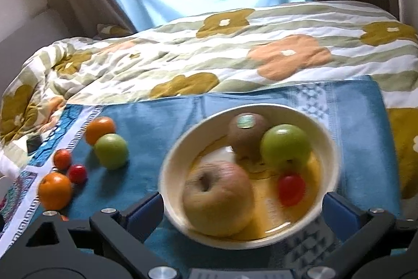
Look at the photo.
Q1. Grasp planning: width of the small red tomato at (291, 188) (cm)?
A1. around 2.9 cm

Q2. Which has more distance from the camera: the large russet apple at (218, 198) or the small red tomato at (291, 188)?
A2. the small red tomato

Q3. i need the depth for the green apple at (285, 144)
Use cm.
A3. around 27.8 cm

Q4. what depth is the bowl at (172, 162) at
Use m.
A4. around 0.324 m

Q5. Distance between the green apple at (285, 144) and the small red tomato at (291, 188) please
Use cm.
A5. around 4.6 cm

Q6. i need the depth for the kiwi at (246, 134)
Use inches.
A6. around 12.5 in

